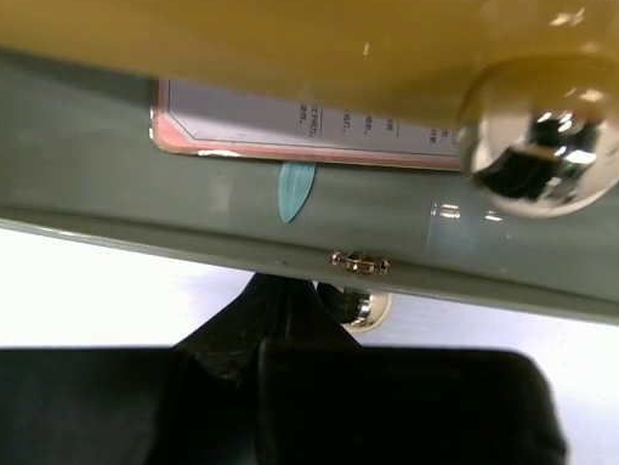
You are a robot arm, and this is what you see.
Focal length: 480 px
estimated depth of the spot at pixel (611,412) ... 0.22m
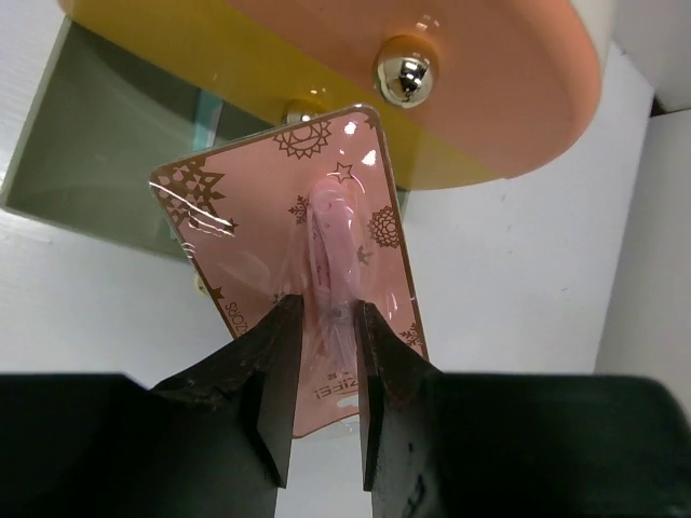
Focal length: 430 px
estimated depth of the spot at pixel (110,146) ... 0.25m
